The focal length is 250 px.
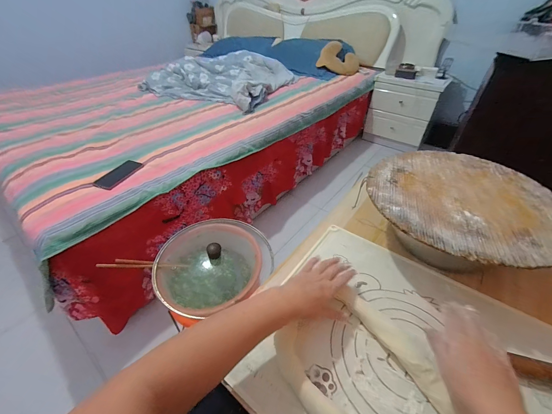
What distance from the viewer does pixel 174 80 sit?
1570mm

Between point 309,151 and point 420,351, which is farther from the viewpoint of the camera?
point 309,151

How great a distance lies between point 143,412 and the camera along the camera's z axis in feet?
0.77

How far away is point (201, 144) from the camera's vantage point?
3.480 feet

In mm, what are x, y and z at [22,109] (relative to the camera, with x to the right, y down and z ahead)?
(-1311, -503, 1273)

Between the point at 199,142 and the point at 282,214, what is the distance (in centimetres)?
62.7

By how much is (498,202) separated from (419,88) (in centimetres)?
147.9

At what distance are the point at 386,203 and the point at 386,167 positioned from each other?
0.457ft

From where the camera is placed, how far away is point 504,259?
1.259 ft

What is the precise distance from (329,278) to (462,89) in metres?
2.11

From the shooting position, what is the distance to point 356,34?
2224mm

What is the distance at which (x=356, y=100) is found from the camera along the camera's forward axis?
5.539ft

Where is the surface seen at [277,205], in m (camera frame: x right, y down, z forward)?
(0.009, -0.009, 1.450)

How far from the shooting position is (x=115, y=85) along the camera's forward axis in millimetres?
1877

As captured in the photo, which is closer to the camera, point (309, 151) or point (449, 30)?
point (309, 151)

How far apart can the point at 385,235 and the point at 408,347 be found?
268 millimetres

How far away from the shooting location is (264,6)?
2288 millimetres

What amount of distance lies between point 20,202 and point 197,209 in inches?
21.73

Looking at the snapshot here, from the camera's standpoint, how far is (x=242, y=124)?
1187mm

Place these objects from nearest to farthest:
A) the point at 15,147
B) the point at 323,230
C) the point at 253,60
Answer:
the point at 323,230 → the point at 15,147 → the point at 253,60

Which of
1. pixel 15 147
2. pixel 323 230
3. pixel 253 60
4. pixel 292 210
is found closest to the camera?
pixel 323 230

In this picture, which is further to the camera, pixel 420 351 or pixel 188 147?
pixel 188 147

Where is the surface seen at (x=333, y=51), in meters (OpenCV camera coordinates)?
(0.415, -1.128, 1.783)
